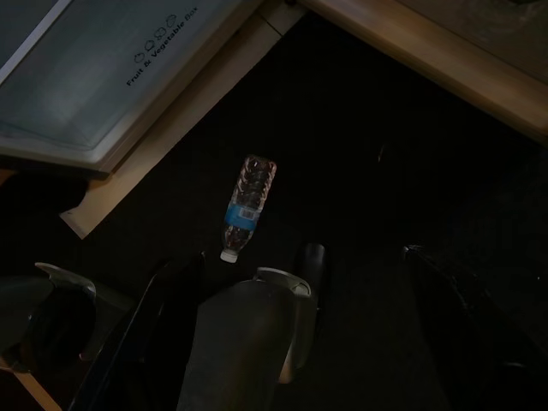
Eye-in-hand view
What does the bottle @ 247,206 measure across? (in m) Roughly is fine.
About 0.06 metres.

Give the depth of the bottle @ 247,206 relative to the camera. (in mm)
About 620 millimetres.

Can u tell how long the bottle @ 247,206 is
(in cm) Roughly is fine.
About 20 centimetres.

